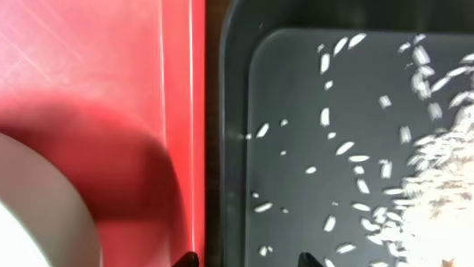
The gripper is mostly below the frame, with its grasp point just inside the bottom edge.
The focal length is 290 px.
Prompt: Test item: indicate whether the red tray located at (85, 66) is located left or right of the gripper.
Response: left

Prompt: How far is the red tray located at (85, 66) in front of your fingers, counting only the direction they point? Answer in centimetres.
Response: 2.7 centimetres

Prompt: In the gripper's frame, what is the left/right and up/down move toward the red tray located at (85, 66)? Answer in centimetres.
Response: 5.4 centimetres to the left / 6.0 centimetres up

